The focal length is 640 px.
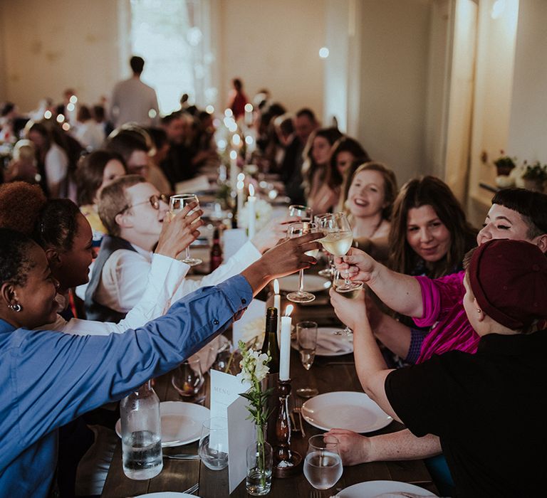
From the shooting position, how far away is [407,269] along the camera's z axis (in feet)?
8.66

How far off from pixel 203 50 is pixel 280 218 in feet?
41.5

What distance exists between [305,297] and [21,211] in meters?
0.86

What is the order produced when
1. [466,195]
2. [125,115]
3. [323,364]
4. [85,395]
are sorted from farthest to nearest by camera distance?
[125,115], [466,195], [323,364], [85,395]

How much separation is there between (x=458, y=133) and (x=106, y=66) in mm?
10576

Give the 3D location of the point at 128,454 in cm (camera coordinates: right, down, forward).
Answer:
(-35, 49, 154)

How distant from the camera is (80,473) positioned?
1.87 meters

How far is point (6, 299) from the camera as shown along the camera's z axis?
54.4 inches

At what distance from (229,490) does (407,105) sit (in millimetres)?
4894

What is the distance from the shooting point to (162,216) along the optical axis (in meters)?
2.58

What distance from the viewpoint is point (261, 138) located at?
9938mm

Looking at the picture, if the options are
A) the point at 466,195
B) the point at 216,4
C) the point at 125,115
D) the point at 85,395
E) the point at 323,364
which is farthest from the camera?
the point at 216,4

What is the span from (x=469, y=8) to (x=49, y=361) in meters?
4.38

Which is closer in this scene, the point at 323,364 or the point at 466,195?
the point at 323,364

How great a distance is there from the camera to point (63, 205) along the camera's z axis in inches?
76.4

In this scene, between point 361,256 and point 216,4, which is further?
point 216,4

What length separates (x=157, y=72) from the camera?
1416cm

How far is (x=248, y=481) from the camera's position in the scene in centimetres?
146

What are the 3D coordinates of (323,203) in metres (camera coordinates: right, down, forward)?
(0.37, -0.34, 4.81)

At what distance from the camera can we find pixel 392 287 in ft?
6.70

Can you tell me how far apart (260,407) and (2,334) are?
58 cm

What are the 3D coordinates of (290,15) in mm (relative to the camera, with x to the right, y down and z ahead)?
(358, -5009, 13805)
